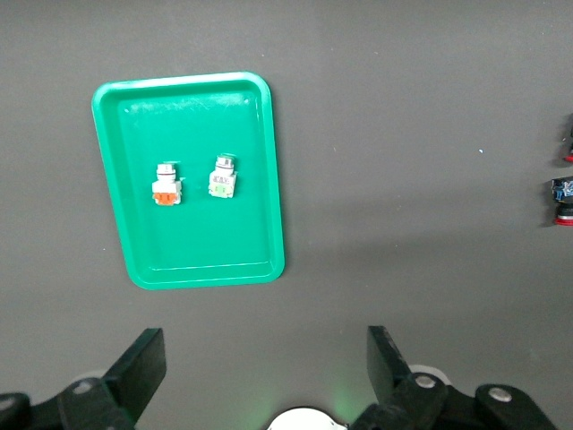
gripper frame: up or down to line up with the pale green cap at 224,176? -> Up.
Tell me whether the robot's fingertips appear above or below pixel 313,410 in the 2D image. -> Above.
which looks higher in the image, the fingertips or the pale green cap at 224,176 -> The pale green cap at 224,176.
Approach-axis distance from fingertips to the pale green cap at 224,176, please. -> 14.9 inches.
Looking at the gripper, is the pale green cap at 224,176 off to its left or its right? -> Left.
